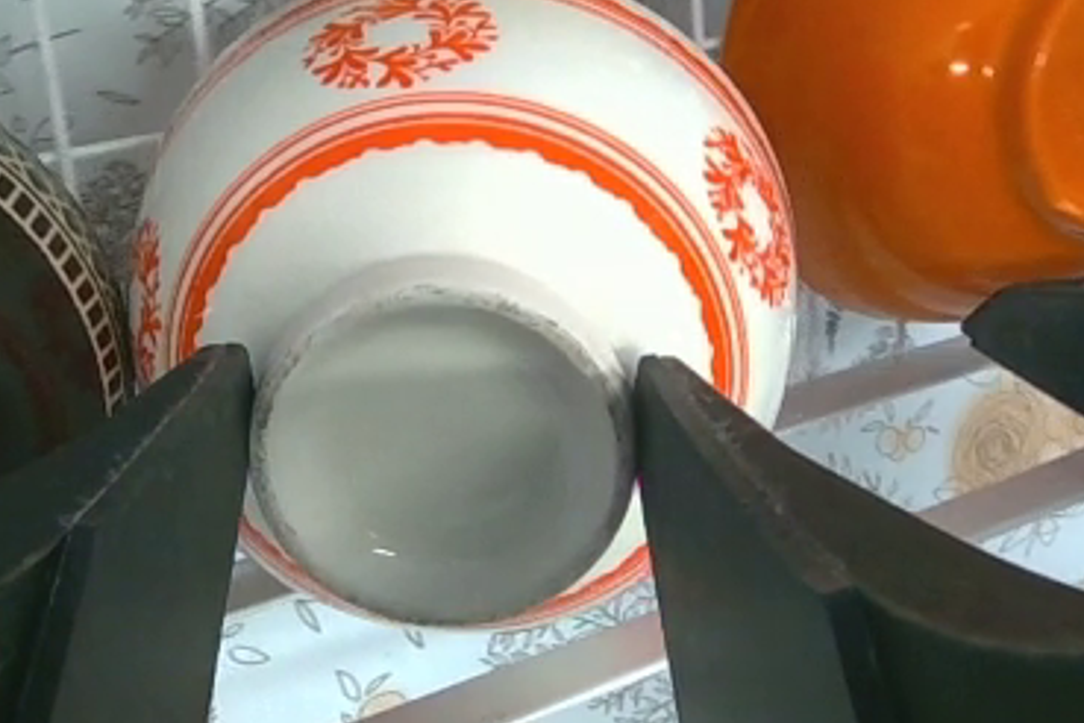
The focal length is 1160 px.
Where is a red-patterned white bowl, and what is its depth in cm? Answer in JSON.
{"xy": [462, 186], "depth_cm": 14.8}
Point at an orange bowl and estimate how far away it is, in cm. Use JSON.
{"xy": [991, 54], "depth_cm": 21.1}
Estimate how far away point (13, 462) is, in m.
0.153
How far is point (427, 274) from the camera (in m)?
0.139
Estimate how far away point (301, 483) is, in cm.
14.3
